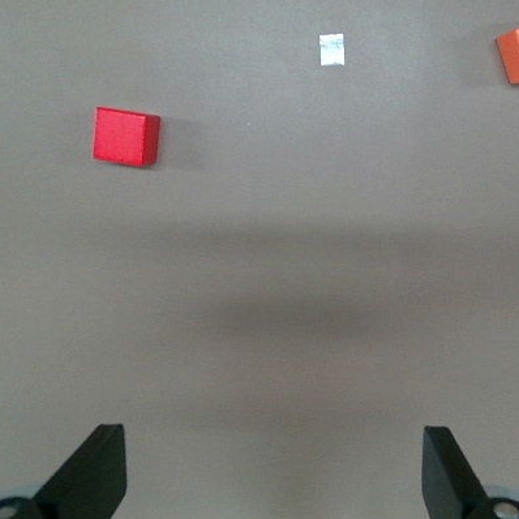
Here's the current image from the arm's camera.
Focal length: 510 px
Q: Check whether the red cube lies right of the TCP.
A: no
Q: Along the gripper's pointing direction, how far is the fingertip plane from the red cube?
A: about 13.3 in
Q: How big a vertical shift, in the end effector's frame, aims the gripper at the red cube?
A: up: 5.5 in
